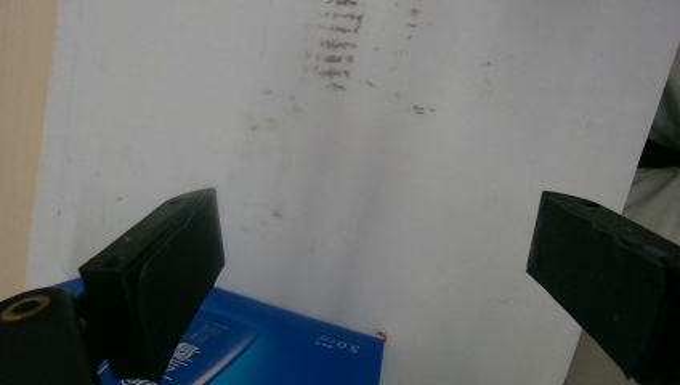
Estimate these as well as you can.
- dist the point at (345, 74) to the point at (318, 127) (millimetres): 47
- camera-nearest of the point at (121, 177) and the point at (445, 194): point at (445, 194)
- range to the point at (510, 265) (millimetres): 270
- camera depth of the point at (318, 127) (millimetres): 286
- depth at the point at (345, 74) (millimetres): 279
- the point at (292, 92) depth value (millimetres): 287
